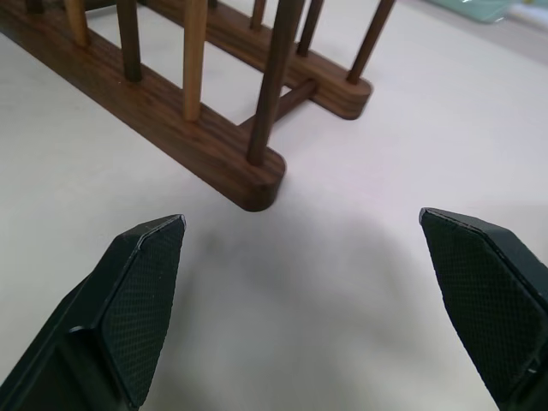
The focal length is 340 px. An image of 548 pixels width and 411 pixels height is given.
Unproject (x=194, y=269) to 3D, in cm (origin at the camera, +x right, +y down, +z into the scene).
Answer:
(-2.7, 2.3, 12.2)

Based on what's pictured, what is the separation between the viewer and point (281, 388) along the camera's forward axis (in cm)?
10.3

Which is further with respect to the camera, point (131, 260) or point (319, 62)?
point (319, 62)

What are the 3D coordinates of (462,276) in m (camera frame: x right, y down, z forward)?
(0.047, 0.017, 0.081)

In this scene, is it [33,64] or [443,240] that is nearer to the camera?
[443,240]

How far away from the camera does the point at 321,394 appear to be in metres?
0.10

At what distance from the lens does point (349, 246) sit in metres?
0.14

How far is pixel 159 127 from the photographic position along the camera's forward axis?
15.5 cm

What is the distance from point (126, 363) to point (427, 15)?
17.09 inches

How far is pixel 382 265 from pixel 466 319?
0.06 m

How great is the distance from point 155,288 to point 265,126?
0.260 feet

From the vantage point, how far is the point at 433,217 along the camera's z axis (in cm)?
9.7

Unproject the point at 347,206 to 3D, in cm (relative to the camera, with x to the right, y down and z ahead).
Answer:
(3.6, 0.1, 15.8)

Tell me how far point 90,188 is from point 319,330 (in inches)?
4.14

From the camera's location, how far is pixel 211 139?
15.1 centimetres

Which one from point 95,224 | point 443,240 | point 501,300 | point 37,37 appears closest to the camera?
point 501,300

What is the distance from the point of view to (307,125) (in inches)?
7.76

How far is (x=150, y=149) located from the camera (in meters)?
0.16

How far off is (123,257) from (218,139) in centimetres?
9.3

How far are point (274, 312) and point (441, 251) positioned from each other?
0.190ft

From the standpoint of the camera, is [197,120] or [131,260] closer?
[131,260]

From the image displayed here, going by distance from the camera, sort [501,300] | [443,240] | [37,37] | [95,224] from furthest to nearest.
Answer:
[37,37] > [95,224] > [443,240] > [501,300]

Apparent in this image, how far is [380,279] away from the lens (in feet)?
0.44
